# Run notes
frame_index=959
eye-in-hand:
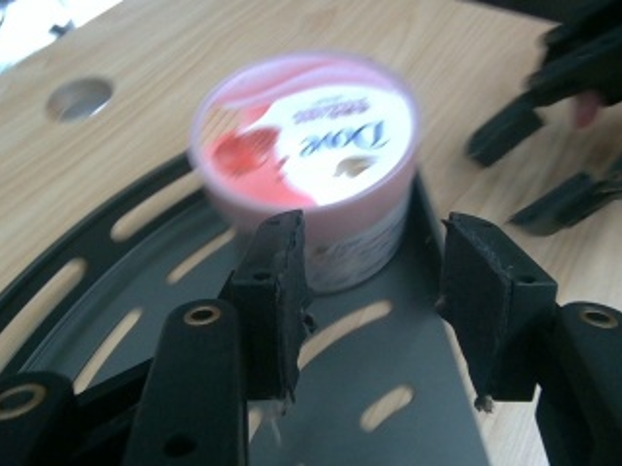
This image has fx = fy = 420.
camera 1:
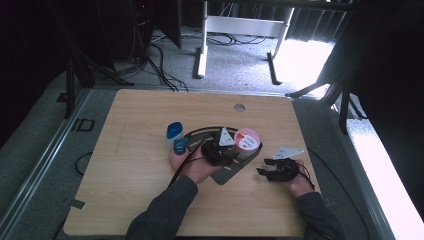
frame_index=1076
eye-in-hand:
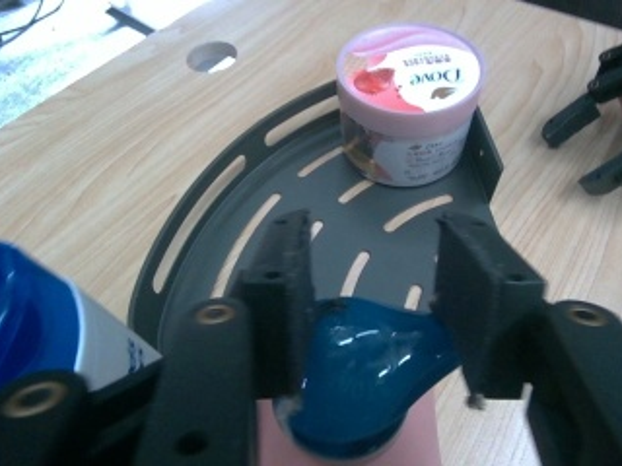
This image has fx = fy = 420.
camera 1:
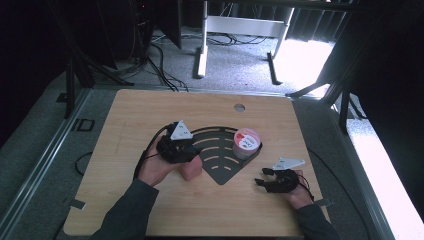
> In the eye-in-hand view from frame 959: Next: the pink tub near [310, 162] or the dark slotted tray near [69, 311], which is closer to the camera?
the pink tub
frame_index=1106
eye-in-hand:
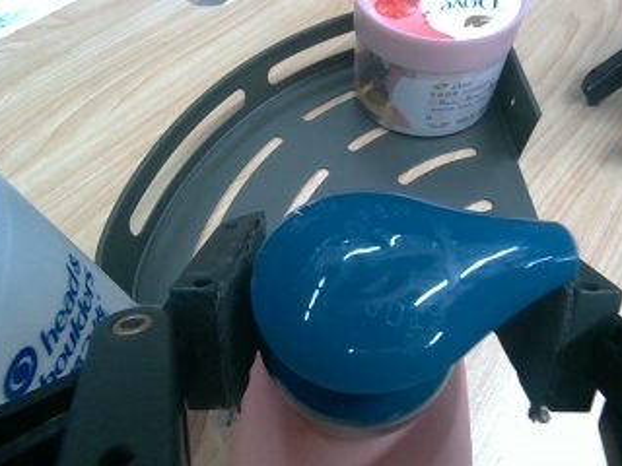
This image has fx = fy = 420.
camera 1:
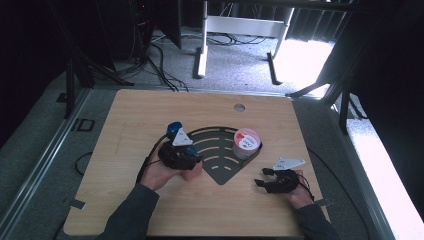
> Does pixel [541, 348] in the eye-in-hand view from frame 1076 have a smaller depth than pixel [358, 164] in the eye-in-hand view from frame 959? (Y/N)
Y
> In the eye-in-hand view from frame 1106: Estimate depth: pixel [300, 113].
284 millimeters
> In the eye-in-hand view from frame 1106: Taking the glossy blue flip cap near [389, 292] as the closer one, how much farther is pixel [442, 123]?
182 millimeters
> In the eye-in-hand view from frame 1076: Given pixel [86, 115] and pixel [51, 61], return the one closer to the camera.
pixel [86, 115]
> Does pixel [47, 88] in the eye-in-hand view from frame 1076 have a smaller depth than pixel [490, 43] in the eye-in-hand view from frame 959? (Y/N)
N
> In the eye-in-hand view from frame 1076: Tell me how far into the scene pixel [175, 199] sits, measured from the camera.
321 millimeters
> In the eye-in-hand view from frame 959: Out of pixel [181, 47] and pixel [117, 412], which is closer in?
pixel [117, 412]
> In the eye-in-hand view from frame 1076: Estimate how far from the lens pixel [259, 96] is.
379 millimeters
